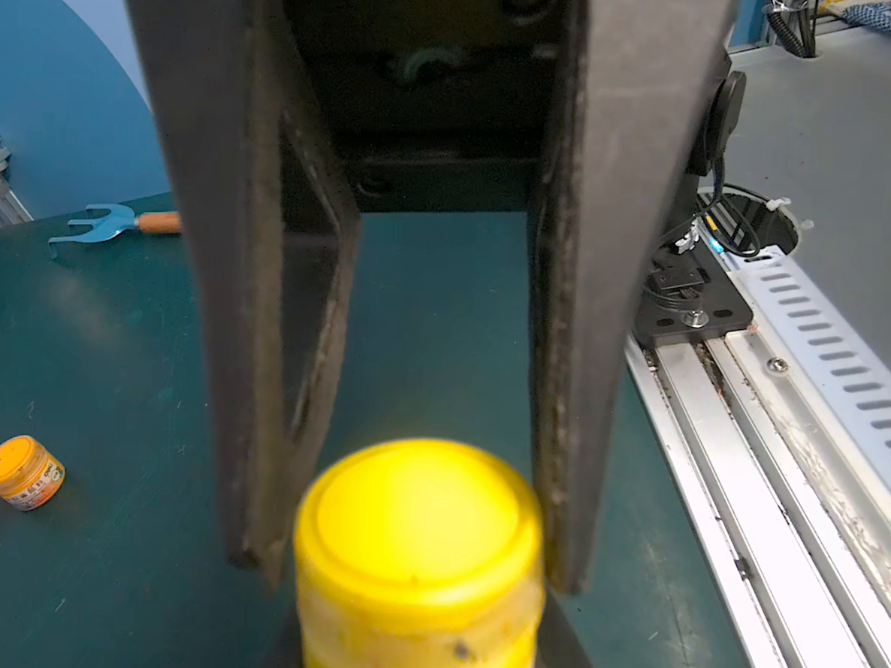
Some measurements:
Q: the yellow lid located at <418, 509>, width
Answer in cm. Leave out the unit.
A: 3.3
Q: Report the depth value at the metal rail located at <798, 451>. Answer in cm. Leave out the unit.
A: 26.2
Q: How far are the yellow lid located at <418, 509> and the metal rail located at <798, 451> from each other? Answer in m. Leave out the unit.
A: 0.282
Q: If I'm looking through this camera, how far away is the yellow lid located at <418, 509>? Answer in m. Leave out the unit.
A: 0.070
